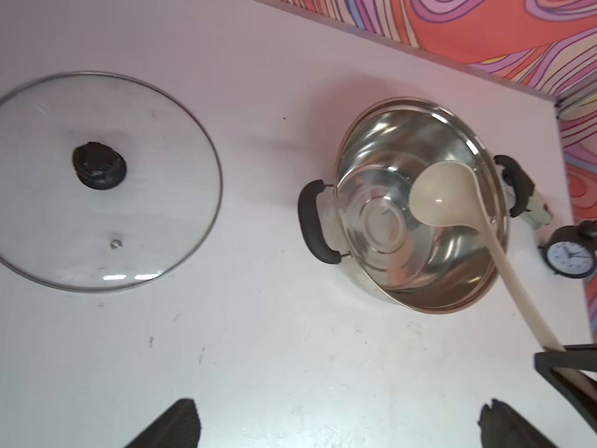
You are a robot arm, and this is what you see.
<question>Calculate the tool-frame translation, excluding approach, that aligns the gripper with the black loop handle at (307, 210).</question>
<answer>left by 3.4 cm, then down by 2.5 cm</answer>
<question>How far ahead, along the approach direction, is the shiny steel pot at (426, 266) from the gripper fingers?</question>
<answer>37.0 cm</answer>
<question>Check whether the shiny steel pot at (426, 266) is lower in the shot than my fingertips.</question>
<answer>no</answer>
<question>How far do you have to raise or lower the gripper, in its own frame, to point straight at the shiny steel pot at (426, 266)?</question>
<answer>down by 16.7 cm</answer>
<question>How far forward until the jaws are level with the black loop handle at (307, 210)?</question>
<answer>23.4 cm</answer>
